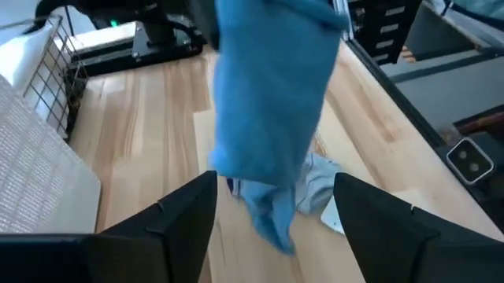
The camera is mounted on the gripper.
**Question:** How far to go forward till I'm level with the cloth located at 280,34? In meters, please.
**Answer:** Roughly 0.015 m

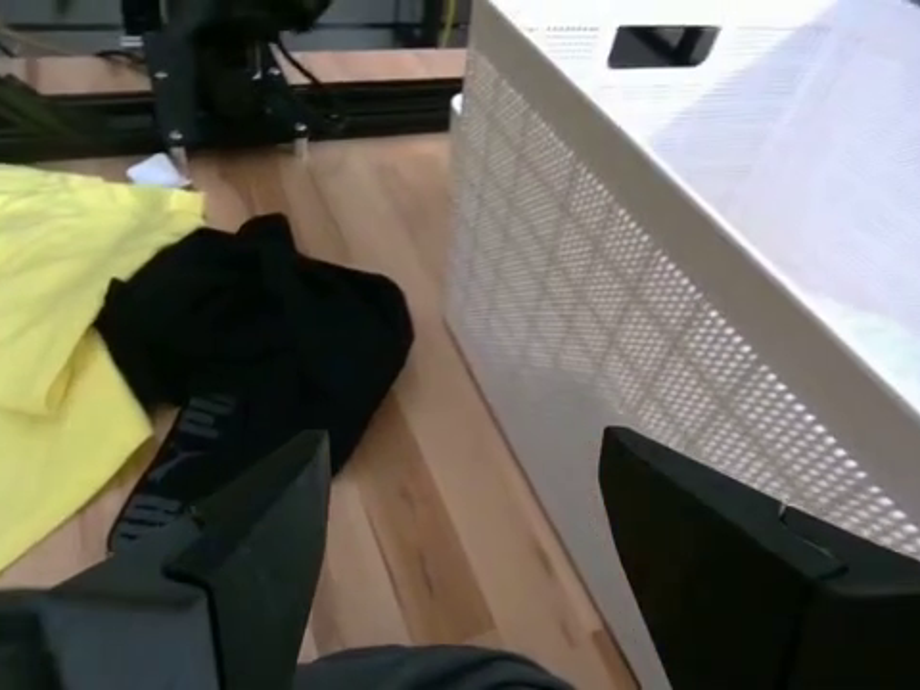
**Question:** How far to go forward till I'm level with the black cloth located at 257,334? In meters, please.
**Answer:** Roughly 0.248 m

